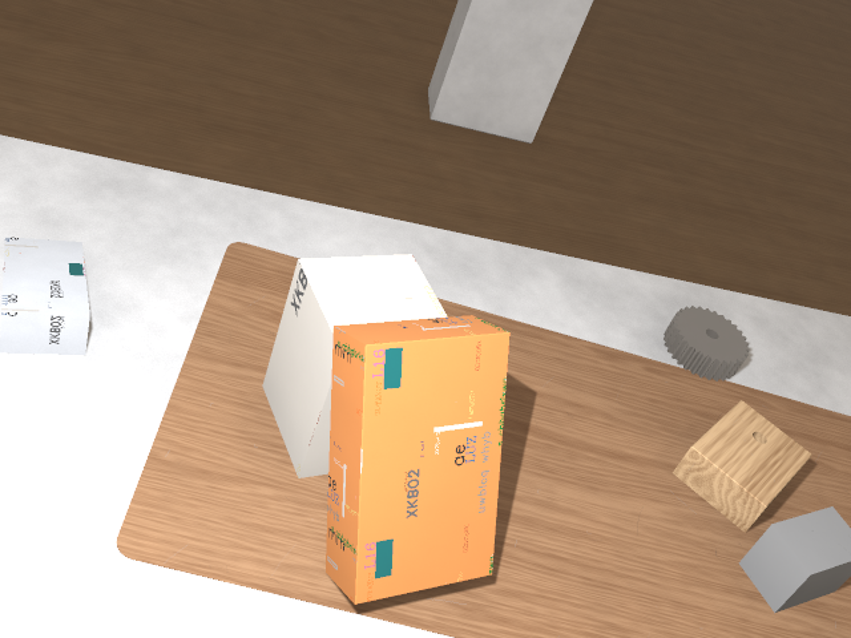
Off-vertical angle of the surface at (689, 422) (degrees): 90
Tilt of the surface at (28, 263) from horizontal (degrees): 18
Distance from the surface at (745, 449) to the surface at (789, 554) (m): 0.080
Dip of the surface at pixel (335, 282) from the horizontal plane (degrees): 0
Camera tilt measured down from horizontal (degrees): 40
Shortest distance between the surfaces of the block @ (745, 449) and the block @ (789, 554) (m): 0.016
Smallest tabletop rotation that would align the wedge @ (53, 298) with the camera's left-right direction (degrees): 75
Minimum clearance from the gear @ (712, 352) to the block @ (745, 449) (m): 0.040
